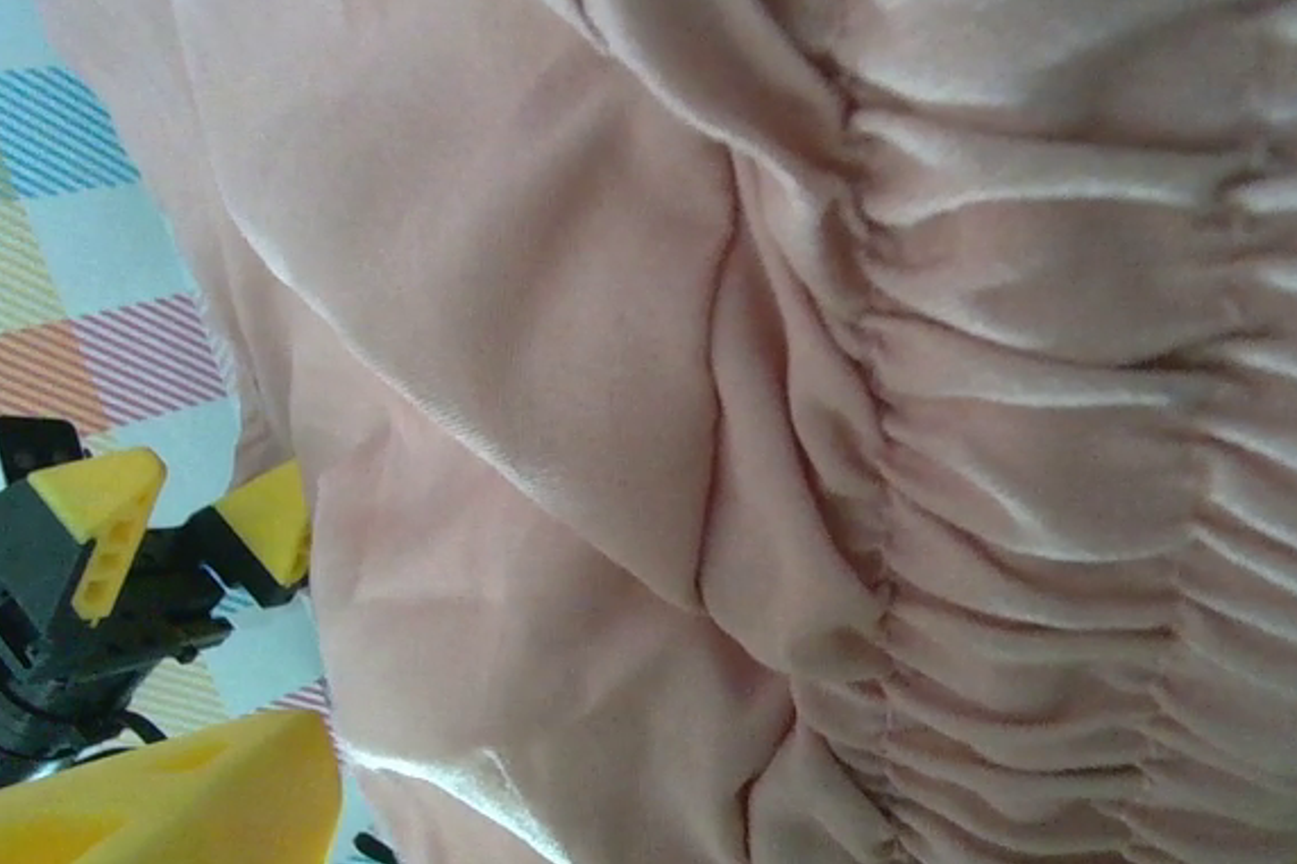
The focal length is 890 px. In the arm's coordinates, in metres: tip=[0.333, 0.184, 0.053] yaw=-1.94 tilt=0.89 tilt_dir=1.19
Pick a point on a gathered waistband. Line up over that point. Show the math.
Gathered waistband: pixel (1014, 461)
Where the gripper would land: (722, 753)
Error right in the picture ≈ 0.022 m
Error up in the picture ≈ 0.041 m
Picture right, in the arm's axes = (cos(yaw), sin(yaw)) = (cos(-1.94), sin(-1.94)) = (-0.361, -0.933)
Picture up, in the arm's axes = (-sin(yaw), cos(yaw)) = (0.933, -0.361)
Move = error right × picture right + error up × picture up = 0.022 × (-0.361, -0.933) + 0.041 × (0.933, -0.361) = (0.030, -0.035) m
New position = tip + move = (0.333, 0.184) + (0.030, -0.035) = (0.363, 0.149) m
Length of the move = √(0.030² + (-0.035)²) = 0.046 m
Lined up before moving (within 0.02 m)? 0.046 ≥ 0.02, so no
